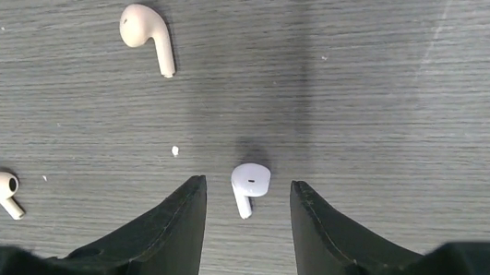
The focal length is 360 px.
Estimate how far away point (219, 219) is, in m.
0.187
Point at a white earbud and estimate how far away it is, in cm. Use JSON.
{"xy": [142, 23], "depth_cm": 14.0}
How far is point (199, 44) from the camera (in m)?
0.151
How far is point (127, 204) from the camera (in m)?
0.193
